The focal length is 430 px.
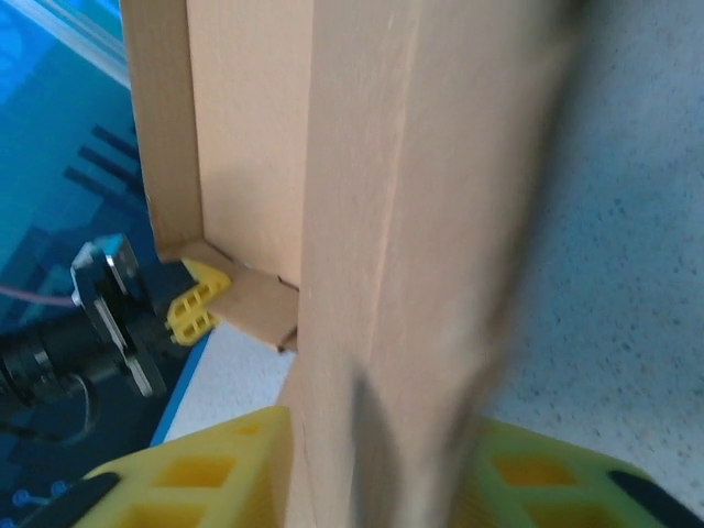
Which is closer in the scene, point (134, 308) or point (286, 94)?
point (286, 94)

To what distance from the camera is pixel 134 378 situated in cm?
30.9

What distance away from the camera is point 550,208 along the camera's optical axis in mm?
329

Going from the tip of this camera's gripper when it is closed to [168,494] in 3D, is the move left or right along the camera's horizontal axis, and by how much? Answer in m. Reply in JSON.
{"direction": "left", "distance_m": 0.027}

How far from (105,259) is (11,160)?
47.7cm

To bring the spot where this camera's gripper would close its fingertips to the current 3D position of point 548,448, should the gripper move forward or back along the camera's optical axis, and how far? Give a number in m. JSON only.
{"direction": "back", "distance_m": 0.022}

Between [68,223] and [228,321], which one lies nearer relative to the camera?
[228,321]

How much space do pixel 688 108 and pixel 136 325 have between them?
15.70 inches

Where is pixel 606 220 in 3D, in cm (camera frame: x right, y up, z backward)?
(17.2, 3.3, -29.0)

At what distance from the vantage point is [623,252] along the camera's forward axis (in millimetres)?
271

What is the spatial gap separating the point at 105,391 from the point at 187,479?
719 mm

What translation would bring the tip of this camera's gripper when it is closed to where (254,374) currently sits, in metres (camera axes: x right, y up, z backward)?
(-0.126, -0.099, -0.448)

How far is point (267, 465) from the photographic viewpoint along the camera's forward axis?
0.244 ft

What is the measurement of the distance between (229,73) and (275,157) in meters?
0.062

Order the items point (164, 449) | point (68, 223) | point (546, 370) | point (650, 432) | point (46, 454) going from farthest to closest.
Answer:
point (68, 223)
point (46, 454)
point (546, 370)
point (650, 432)
point (164, 449)

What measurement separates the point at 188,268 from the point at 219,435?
0.903 ft

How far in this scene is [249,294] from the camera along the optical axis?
12.98 inches

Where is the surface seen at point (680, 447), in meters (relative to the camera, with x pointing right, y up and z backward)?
(0.158, -0.086, -0.206)

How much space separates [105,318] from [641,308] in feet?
1.085

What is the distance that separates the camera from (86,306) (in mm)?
268

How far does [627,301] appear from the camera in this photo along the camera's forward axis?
0.838 feet

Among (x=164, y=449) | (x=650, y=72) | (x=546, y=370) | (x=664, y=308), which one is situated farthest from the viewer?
(x=650, y=72)

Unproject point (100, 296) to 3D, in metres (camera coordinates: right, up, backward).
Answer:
(-0.165, -0.018, -0.279)

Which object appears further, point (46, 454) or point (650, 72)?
point (46, 454)

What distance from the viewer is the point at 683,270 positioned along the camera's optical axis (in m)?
0.241

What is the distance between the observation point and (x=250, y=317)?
0.309 metres

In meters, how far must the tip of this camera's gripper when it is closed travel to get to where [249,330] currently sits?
0.220
